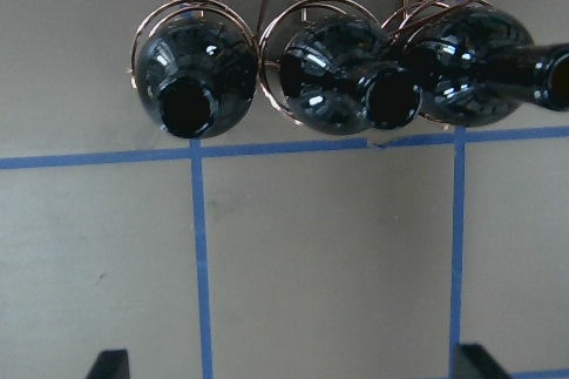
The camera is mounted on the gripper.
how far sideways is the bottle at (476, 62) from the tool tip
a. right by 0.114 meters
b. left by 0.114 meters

a

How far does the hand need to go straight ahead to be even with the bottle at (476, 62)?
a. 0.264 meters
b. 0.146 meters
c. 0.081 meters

b

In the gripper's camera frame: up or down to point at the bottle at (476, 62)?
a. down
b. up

b

